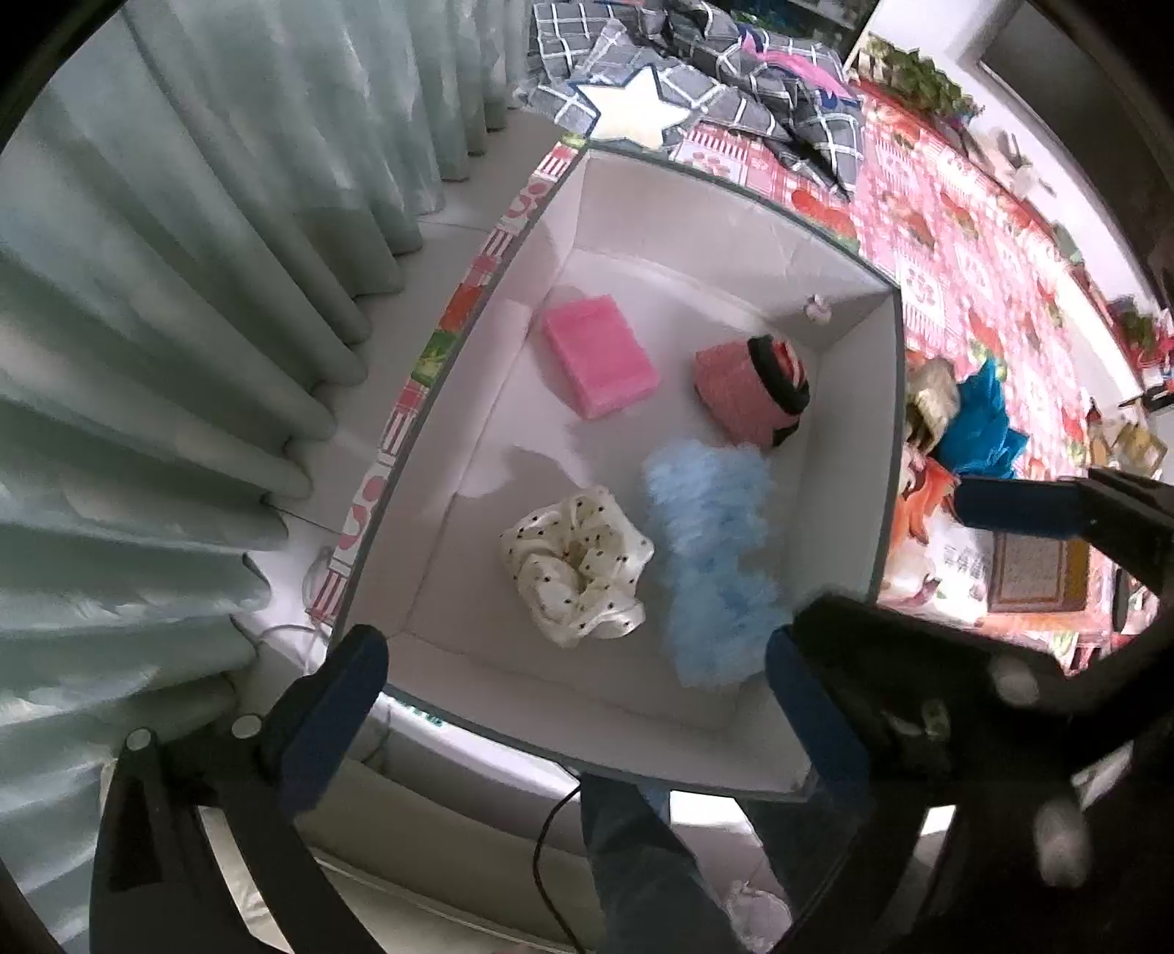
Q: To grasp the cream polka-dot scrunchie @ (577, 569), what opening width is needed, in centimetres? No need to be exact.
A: Around 7 cm.
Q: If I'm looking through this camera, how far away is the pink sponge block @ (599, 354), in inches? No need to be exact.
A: Around 10 in.
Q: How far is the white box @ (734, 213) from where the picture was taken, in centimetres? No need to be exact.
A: Around 21 cm.
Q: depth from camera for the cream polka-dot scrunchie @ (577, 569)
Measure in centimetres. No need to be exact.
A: Around 23 cm.
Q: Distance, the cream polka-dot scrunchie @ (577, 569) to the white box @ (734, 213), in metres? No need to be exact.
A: Around 0.22 m.
